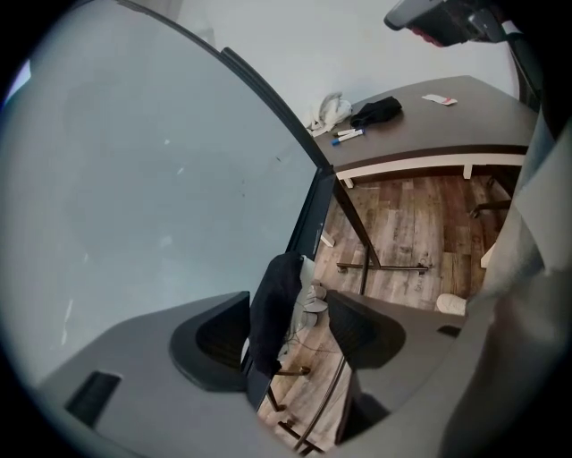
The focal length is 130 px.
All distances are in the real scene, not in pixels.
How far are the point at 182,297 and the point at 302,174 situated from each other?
0.839 feet

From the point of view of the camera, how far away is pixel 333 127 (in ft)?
2.094

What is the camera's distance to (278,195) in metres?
0.199

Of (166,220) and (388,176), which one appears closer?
(166,220)

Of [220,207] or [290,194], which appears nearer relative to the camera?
[220,207]

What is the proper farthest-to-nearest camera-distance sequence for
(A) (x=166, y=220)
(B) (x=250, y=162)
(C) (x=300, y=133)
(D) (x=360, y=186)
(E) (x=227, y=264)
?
1. (D) (x=360, y=186)
2. (C) (x=300, y=133)
3. (B) (x=250, y=162)
4. (E) (x=227, y=264)
5. (A) (x=166, y=220)

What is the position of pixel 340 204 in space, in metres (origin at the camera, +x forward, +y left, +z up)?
(0.383, -0.152, 0.067)

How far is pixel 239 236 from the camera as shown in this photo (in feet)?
0.494

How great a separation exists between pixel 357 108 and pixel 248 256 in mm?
978

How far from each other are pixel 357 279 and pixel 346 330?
929 millimetres

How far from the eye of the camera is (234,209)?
0.150 meters

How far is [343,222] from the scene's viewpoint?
1.161 meters

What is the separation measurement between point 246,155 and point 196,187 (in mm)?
81

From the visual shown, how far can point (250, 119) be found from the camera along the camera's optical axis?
17.2cm

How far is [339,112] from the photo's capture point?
583 millimetres

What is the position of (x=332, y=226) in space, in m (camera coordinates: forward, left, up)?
(1.212, -0.399, 0.001)

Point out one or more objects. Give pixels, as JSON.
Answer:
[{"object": "eraser", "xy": [267, 301]}]

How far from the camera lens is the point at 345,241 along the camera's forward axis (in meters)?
1.050
